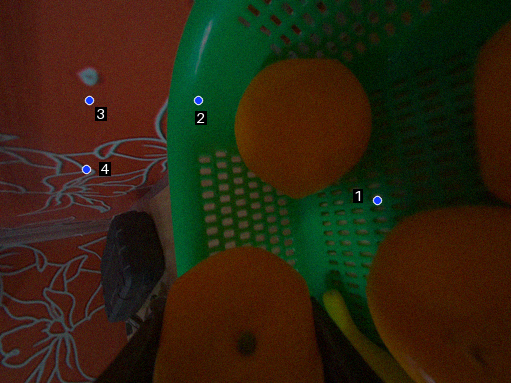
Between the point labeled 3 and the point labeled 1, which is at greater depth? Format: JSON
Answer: {"result": "point labeled 3"}
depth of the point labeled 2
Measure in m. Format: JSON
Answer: {"result_m": 0.131}
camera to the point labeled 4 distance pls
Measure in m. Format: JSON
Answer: {"result_m": 0.321}
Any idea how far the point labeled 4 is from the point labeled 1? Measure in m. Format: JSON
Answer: {"result_m": 0.391}
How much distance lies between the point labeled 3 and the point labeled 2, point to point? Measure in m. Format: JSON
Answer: {"result_m": 0.144}
